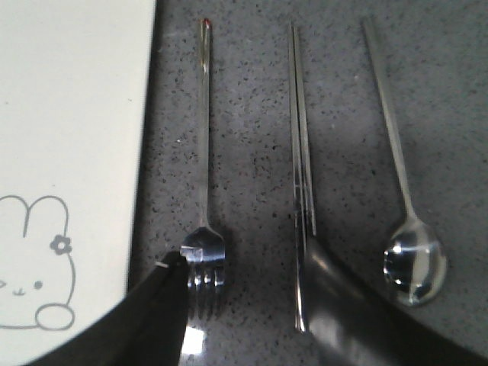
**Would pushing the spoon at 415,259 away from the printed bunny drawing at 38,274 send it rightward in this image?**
yes

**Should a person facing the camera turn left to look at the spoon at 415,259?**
yes

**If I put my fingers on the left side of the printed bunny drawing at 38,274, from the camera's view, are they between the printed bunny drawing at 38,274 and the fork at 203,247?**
no

